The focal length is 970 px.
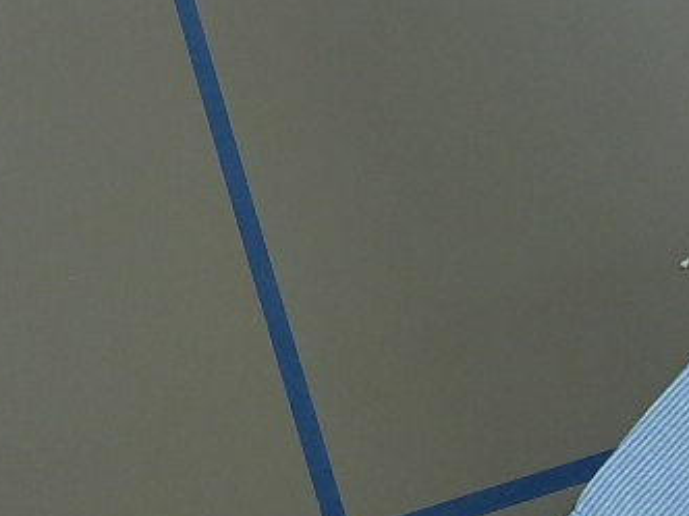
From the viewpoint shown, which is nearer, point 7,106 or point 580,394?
point 580,394

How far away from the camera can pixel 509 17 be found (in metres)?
0.476

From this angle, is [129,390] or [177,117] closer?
[129,390]

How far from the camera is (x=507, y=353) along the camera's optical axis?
43.6cm

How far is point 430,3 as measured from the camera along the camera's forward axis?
18.87 inches

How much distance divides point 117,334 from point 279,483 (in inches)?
3.99

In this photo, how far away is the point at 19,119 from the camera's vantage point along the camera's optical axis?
1.553ft

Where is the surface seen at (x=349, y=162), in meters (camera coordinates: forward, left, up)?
(0.461, -0.002, 0.046)

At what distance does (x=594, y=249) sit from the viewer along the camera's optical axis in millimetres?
446

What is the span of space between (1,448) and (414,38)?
0.274 m

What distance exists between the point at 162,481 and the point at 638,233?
24.3 centimetres

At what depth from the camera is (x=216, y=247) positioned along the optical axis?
1.487ft

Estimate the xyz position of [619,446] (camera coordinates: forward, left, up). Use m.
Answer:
(0.424, -0.120, -0.082)

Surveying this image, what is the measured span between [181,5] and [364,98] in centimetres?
10.6

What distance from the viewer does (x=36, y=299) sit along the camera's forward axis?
1.479ft

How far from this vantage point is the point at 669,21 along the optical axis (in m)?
0.472

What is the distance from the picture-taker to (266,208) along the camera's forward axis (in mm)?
457

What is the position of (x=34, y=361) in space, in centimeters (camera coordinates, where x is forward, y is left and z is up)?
(44.4, 14.3, -4.8)

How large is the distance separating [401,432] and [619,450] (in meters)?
0.095
